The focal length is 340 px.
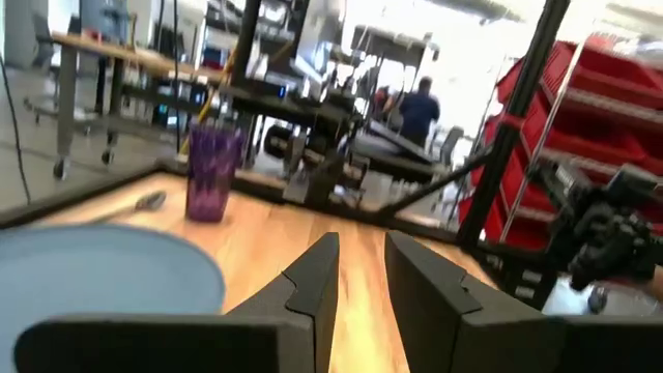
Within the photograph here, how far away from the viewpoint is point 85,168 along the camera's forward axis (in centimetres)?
263.7

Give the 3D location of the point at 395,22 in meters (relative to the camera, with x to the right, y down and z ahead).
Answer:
(0.643, -1.764, 3.515)

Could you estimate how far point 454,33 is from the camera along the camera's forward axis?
11.654 ft

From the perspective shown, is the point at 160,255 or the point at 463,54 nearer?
the point at 160,255

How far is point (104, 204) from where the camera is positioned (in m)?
0.56

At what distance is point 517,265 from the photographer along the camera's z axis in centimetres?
79.2

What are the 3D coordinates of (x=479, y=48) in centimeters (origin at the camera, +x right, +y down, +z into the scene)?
(155.7, -152.1, 357.9)

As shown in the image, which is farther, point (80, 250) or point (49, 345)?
point (80, 250)

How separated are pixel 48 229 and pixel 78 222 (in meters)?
0.08

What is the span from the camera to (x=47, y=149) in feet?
8.96

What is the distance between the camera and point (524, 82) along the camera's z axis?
71.8cm

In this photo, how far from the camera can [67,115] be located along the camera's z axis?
2.77m

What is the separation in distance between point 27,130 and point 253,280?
12.581 ft

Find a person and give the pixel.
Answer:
(420, 104)

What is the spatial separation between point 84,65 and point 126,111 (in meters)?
0.58

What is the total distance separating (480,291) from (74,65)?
353.3 centimetres

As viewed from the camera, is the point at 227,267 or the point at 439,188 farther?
the point at 439,188

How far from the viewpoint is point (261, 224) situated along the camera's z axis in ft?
2.10
